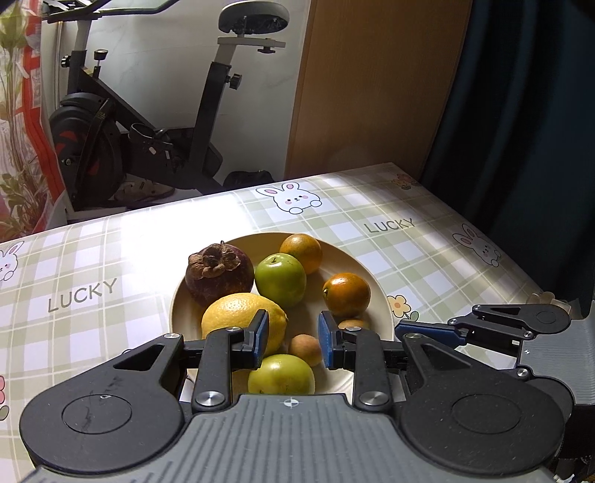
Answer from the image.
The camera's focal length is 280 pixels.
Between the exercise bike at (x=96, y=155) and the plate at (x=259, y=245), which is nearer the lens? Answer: The plate.
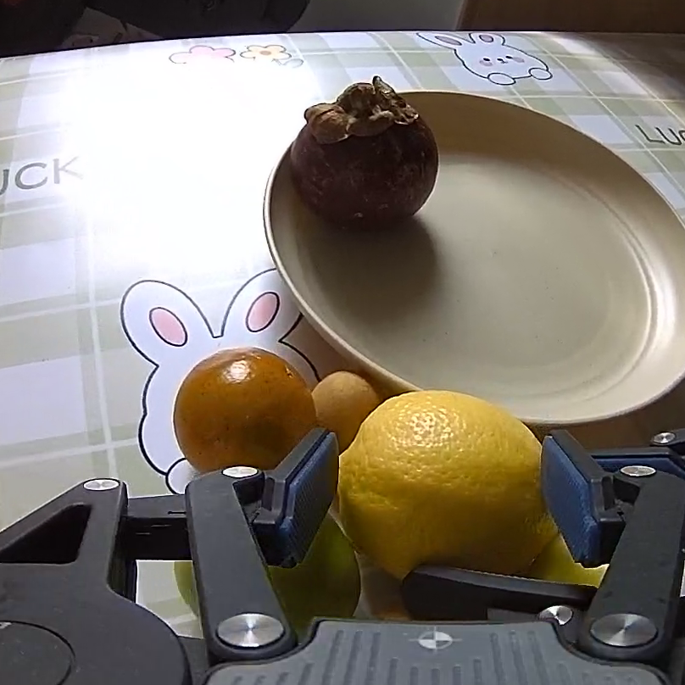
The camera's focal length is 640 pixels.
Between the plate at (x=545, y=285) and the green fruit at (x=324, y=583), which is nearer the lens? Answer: The green fruit.
